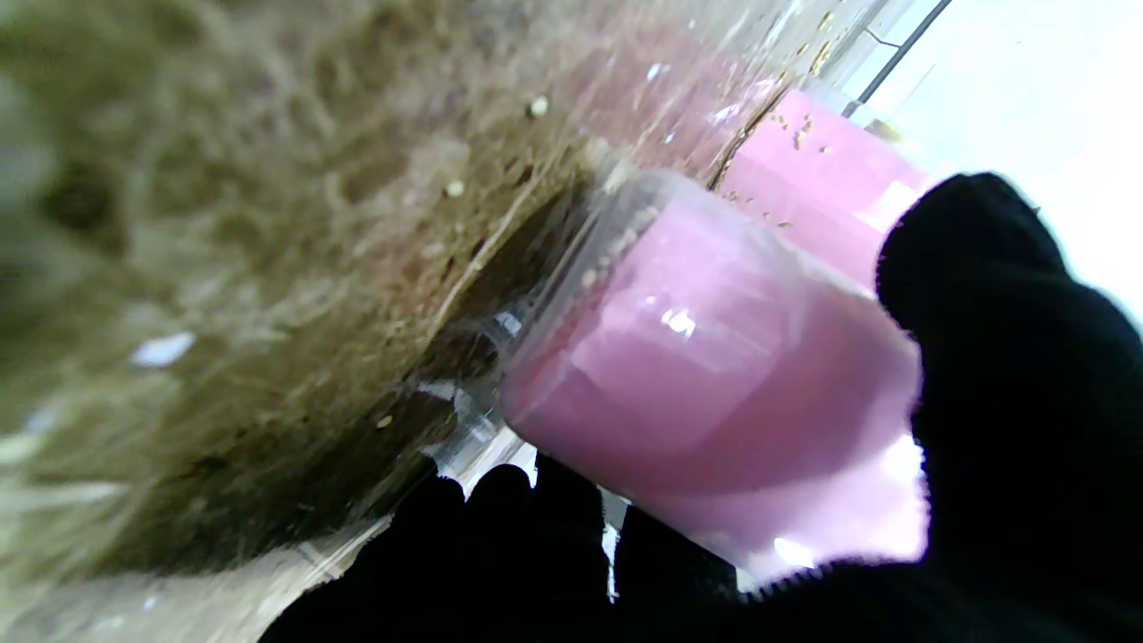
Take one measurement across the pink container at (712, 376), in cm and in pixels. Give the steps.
Physical span ≈ 5.4 cm
Edges: (669, 524), (824, 264)
Apparent span = √((824 - 669)² + (524 - 264)²) = 303 px
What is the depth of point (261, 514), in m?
0.08
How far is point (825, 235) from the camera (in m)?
0.20
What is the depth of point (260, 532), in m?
0.09
